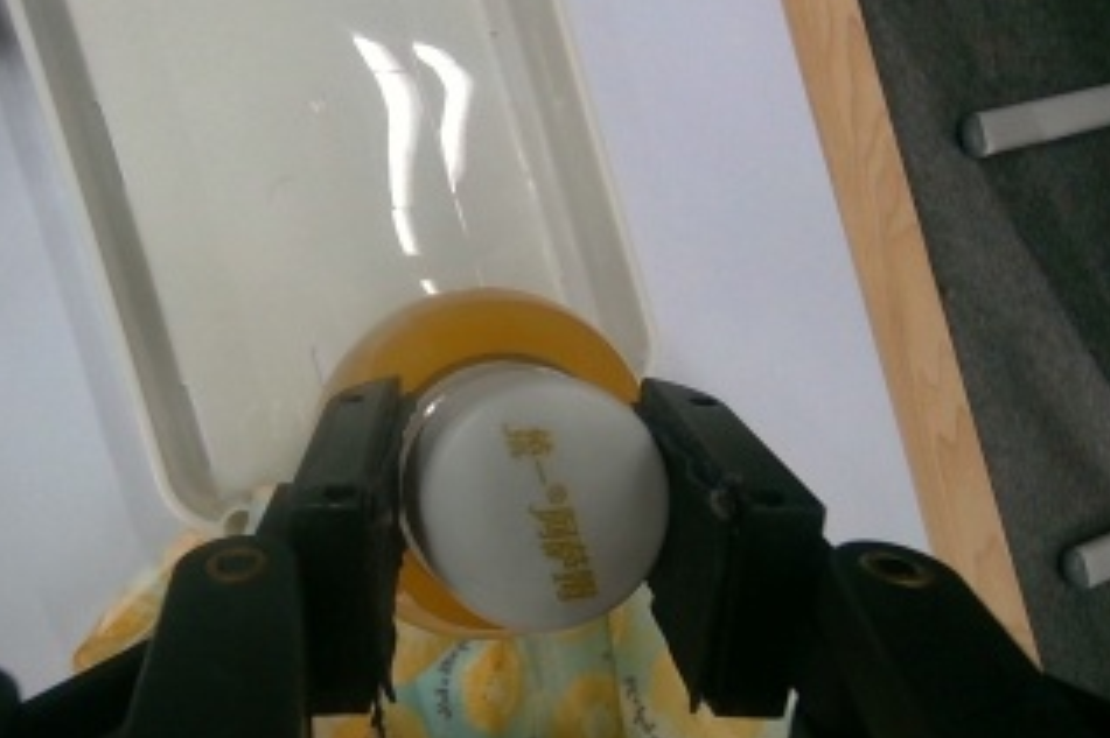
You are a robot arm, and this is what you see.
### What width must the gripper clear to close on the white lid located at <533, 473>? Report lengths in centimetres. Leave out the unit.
3.1

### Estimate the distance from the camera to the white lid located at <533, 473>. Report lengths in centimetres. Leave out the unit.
8.9

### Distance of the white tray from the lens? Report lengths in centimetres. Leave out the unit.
32.1

